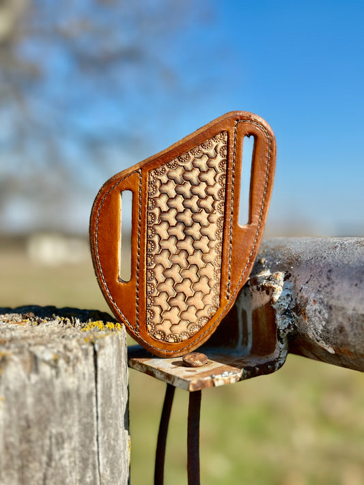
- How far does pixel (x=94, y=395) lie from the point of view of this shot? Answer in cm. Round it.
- 28 cm
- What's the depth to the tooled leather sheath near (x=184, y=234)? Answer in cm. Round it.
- 32 cm
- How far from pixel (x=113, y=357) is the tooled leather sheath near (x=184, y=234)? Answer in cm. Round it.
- 7 cm
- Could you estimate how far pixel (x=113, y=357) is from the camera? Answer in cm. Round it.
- 29 cm
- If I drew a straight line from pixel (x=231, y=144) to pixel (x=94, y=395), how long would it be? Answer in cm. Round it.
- 14 cm
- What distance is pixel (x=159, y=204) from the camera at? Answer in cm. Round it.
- 31 cm
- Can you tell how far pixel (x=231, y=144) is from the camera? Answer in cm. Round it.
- 32 cm
